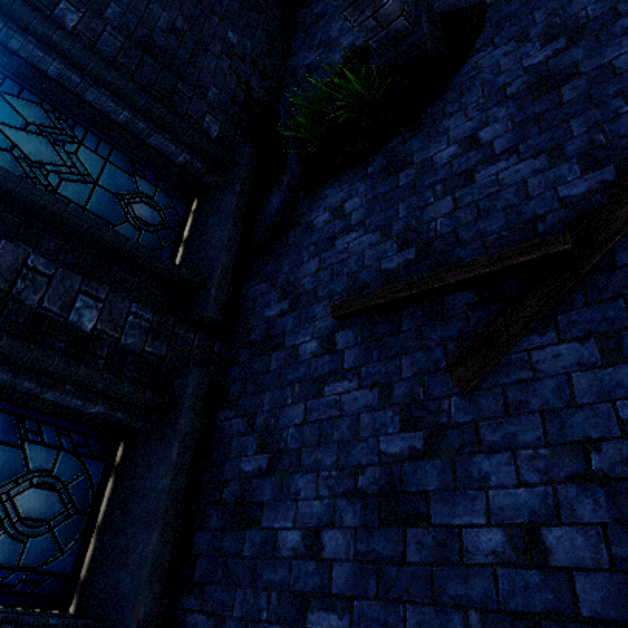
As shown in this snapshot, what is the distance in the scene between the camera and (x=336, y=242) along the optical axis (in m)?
4.88

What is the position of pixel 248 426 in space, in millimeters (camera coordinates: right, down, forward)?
(-605, 981, 4674)

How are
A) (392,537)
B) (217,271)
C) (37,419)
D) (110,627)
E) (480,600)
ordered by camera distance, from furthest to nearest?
(217,271) > (37,419) > (110,627) > (392,537) > (480,600)

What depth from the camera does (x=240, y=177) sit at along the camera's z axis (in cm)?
573

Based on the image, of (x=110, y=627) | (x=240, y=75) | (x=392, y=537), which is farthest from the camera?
(x=240, y=75)

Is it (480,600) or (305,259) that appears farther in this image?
(305,259)

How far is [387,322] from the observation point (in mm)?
3985

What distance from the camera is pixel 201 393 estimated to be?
4.57 m

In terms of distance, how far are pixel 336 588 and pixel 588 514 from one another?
163 cm

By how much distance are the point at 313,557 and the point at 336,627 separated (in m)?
0.43

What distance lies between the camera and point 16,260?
3.93 metres

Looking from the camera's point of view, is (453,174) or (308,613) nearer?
(308,613)

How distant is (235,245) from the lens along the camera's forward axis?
5.36m

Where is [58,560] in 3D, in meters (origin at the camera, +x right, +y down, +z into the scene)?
(-2.01, 1.89, 4.13)

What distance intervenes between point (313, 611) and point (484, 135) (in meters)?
3.73

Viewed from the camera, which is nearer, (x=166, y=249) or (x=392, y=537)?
(x=392, y=537)

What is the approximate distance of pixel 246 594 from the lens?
3.90 metres

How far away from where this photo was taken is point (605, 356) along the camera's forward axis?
278 centimetres

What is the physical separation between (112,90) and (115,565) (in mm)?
4424

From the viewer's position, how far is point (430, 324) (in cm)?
368

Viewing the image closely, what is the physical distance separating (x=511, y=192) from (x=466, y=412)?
1.65m

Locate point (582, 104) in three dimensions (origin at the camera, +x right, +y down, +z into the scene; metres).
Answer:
(1.96, -1.55, 3.49)

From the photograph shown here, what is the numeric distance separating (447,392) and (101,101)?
14.8 ft
